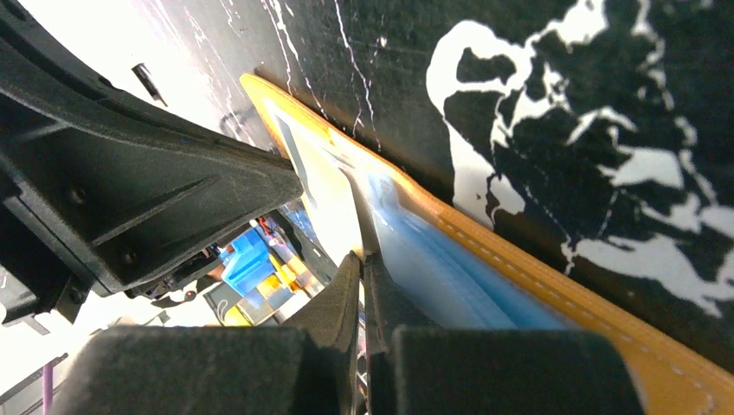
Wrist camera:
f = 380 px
### Estimate how far from the lens the spot at pixel [195, 245] is. In centimetres, please.
15.3 cm.

### What's the spatial distance between the spot at pixel [57, 242] and the spot at pixel [474, 22]? In centimetres, please.
14.5 cm.

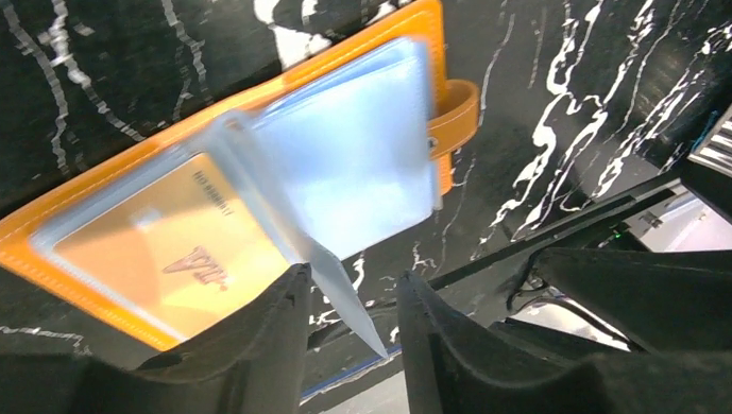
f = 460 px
### Estimate how far from the lens the spot at pixel [268, 205] is. In centimetres, please.
17.0 cm.

### What's the spatial distance between the spot at pixel [661, 315] and the spot at pixel [146, 290]? In centimetres, please.
18.1 cm.

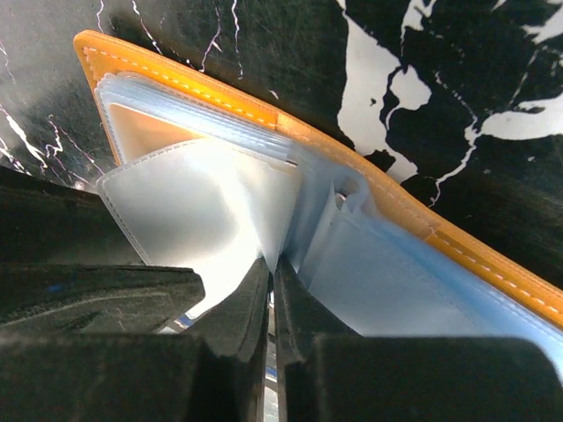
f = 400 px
### Estimate how far from the lens the spot at pixel [538, 173] is. In centimetres, please.
7.3 cm.

### What's the spatial distance between the spot at pixel [146, 178] and the spot at pixel [415, 212]? In centimetres, please.
7.8 cm.

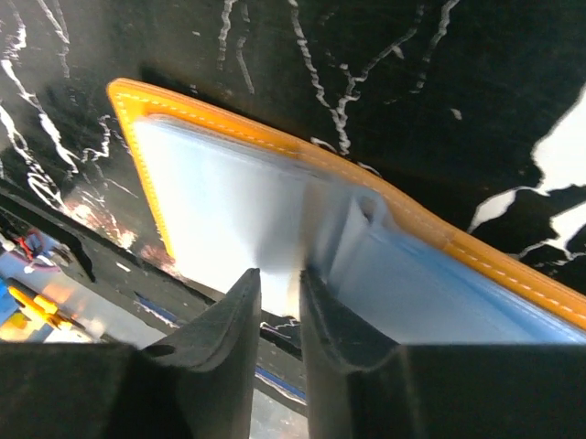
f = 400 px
### Estimate how far from the lens the spot at pixel [129, 139] is. In centimetres, please.
12.9 cm.

### What's the spatial distance between the spot at pixel [129, 139] and the spot at pixel [89, 47]? In centimetres, please.
2.9 cm.

